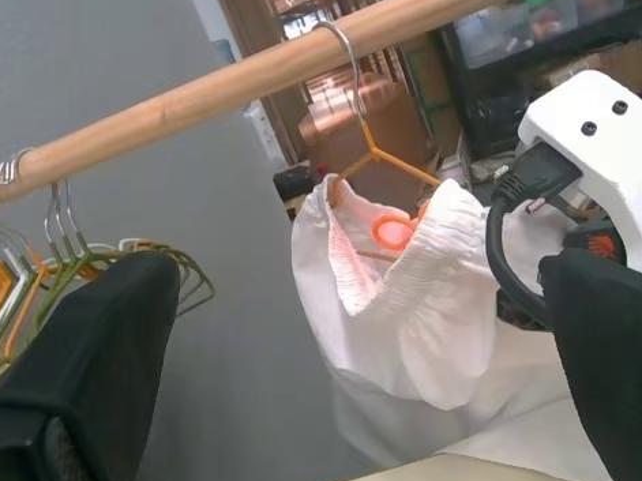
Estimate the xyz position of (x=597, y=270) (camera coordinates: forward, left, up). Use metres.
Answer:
(0.086, -0.044, -0.005)

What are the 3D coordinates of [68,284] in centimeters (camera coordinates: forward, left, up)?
(41.2, 19.5, -3.4)

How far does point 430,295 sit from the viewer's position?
0.31 meters

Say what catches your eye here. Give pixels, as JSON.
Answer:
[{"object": "wire hanger", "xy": [374, 153]}, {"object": "neon orange tag", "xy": [397, 229]}]

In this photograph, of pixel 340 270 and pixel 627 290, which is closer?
pixel 627 290

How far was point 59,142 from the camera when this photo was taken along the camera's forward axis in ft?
1.17

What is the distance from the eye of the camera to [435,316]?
31.5 centimetres

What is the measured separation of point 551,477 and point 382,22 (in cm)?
30.0

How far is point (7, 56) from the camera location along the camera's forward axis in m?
0.52

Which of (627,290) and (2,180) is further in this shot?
(2,180)

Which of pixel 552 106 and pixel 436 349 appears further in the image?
pixel 436 349

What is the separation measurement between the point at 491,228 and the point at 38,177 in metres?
0.30

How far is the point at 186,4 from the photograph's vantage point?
876mm

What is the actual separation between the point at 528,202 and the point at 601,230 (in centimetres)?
2.8

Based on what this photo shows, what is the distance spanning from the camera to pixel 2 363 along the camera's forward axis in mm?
342

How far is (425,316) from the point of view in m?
0.32

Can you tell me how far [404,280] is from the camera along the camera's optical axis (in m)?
0.30

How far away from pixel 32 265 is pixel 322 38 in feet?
0.88
